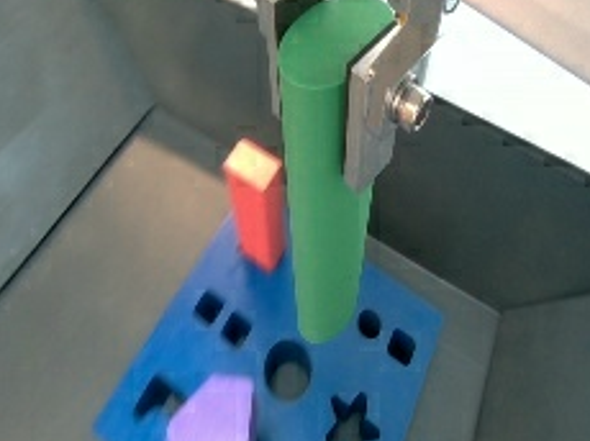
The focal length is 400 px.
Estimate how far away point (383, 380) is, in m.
0.355
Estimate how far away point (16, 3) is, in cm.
46.3
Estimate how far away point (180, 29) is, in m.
0.469
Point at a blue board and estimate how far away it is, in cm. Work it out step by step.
Location: (229, 316)
Edge pixels: (141, 352), (404, 439)
Span in the image = sqrt((404 - 141)^2 + (439 - 352)^2) = 277 px
Physical span: about 23.8 cm
Depth = focal length * physical span / span in the image = 400 * 23.8 / 277 = 34.4 cm
